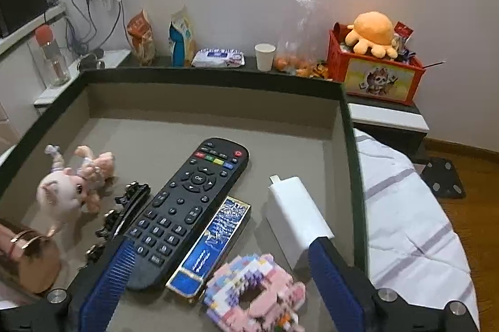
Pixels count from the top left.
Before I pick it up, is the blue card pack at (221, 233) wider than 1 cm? Yes
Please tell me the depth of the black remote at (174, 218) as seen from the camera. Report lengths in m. About 0.190 m
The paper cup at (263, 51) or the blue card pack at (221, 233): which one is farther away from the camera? The paper cup
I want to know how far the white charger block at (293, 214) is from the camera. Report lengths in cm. About 16.1 cm
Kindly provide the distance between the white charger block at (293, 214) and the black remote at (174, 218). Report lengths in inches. About 3.2 in
